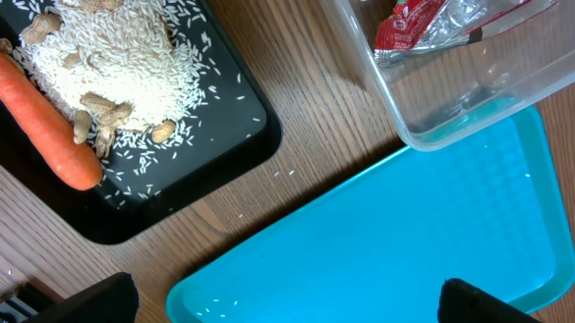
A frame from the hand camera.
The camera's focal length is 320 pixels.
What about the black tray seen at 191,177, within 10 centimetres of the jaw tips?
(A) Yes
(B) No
(B) No

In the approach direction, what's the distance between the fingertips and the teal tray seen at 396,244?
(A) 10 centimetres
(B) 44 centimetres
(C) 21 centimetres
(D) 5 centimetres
(C) 21 centimetres

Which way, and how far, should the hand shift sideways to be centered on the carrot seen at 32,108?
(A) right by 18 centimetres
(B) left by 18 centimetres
(B) left by 18 centimetres

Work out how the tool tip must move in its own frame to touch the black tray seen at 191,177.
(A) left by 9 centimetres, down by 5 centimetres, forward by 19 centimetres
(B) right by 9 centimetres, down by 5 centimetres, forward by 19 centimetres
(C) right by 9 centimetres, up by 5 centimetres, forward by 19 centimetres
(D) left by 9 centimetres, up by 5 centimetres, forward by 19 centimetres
(A) left by 9 centimetres, down by 5 centimetres, forward by 19 centimetres

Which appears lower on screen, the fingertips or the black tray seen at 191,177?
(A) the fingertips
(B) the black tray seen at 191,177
(A) the fingertips

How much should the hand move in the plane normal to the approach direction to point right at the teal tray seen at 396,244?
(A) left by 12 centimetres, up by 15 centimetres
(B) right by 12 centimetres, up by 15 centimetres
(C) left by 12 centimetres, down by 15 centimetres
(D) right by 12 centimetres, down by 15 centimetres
(D) right by 12 centimetres, down by 15 centimetres

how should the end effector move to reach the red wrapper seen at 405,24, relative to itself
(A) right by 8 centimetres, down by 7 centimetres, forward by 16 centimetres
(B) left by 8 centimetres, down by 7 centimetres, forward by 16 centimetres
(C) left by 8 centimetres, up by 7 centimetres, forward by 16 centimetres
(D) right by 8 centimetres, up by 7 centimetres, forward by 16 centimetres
(D) right by 8 centimetres, up by 7 centimetres, forward by 16 centimetres

